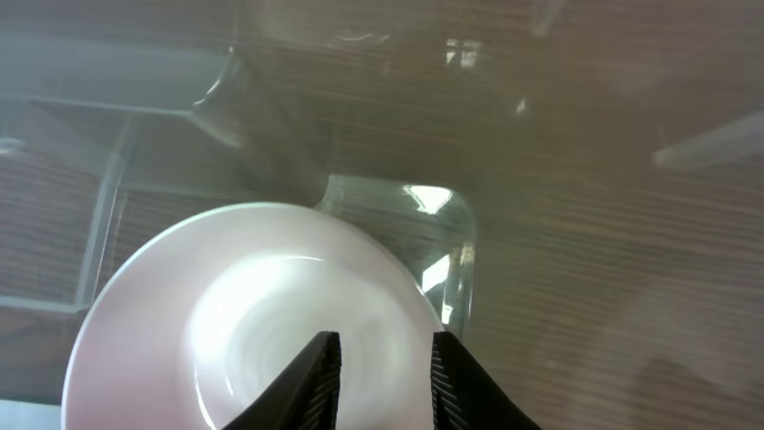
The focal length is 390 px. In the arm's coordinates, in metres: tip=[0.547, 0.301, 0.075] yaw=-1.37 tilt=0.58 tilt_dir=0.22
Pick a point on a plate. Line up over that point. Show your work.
Plate: at (264, 274)
Going straight down, the gripper lands at: (379, 329)
Gap right in the image ≈ -0.042 m
Gap up in the image ≈ 0.019 m
Image right, in the arm's axes = (cos(yaw), sin(yaw)) = (cos(-1.37), sin(-1.37)) = (0.199, -0.980)
Image up, in the arm's axes = (-sin(yaw), cos(yaw)) = (0.980, 0.199)
Move = gap right × image right + gap up × image up = -0.042 × (0.199, -0.980) + 0.019 × (0.980, 0.199) = (0.010, 0.045) m
New position = tip + move = (0.547, 0.301) + (0.010, 0.045) = (0.557, 0.346) m
Length of the move = √(0.010² + 0.045²) = 0.046 m
Lined up before moving (within 0.02 m)? 0.046 ≥ 0.02, so no
